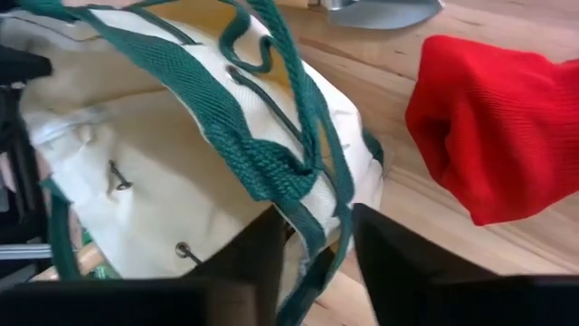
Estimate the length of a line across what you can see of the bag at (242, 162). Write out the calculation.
Physical span ~ 21.3 cm
Opposite edges: (47, 162), (380, 162)
Span in the image = 380 - 47 = 333 px
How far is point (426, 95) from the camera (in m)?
0.137
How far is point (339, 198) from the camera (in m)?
0.117
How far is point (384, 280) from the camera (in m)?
0.077
